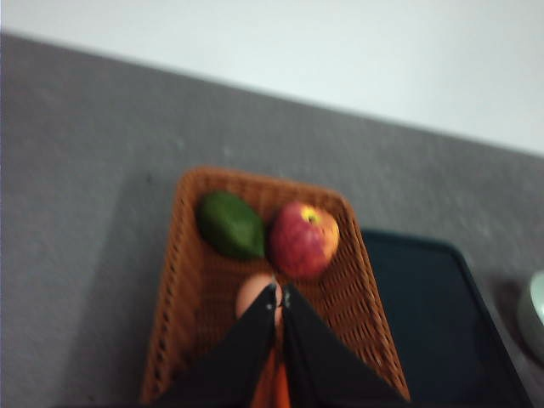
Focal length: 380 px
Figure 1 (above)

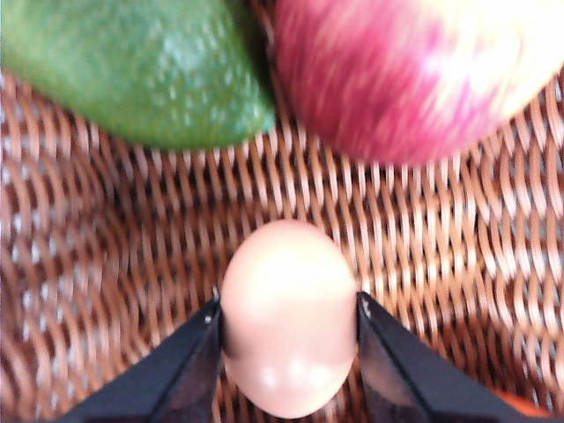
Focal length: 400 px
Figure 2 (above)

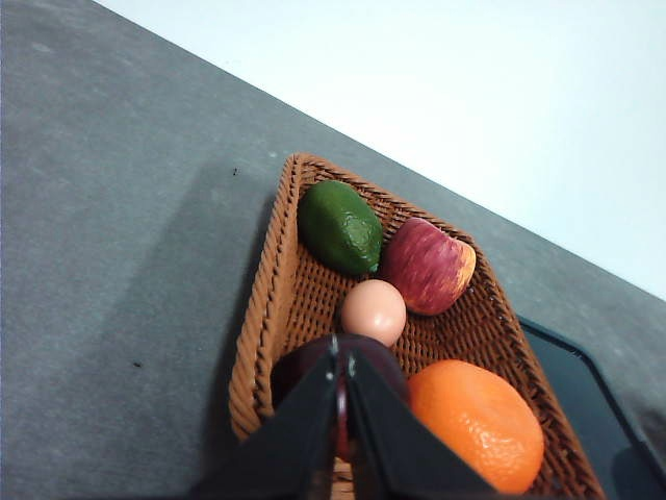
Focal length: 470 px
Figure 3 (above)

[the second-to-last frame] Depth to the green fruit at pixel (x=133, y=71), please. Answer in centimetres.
Its depth is about 9.1 centimetres.
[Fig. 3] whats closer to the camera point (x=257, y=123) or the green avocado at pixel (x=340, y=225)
The green avocado at pixel (x=340, y=225) is nearer.
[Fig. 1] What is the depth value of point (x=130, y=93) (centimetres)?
It's 57.7 centimetres away.
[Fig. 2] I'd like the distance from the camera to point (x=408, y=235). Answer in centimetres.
It's 15.0 centimetres away.
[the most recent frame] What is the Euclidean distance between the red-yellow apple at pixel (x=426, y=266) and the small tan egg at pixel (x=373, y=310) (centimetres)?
Looks like 7.3 centimetres.
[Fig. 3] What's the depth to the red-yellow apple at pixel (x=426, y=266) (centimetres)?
35.1 centimetres from the camera.
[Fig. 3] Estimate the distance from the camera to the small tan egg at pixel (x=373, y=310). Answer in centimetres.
29.8 centimetres, roughly.
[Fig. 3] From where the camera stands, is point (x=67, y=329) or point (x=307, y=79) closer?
Point (x=67, y=329), it seems.
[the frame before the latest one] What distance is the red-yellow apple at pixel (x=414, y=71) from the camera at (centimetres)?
It's 7.7 centimetres away.
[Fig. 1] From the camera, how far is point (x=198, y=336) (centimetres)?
Roughly 34.1 centimetres.
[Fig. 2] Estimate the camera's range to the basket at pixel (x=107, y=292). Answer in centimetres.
Maybe 13.3 centimetres.
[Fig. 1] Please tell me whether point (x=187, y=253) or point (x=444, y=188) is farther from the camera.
Farther: point (x=444, y=188)
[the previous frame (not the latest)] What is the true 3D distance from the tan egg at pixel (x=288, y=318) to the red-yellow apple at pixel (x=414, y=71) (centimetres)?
Somewhere around 6.8 centimetres.
